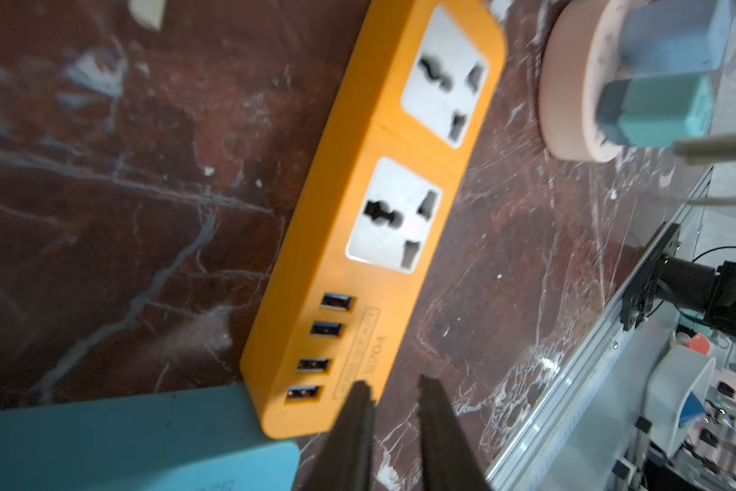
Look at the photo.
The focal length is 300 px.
What three-part shift, in the hand's frame, reaches the orange power strip at <426, 60> in cm? Format: JSON Count left and up and forward as positive. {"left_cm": -1.1, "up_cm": 8.8, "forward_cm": 5.6}
How far off is the teal plug at <653, 112> from the hand's fingertips in cm? Format: JSON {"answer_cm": 19.2}
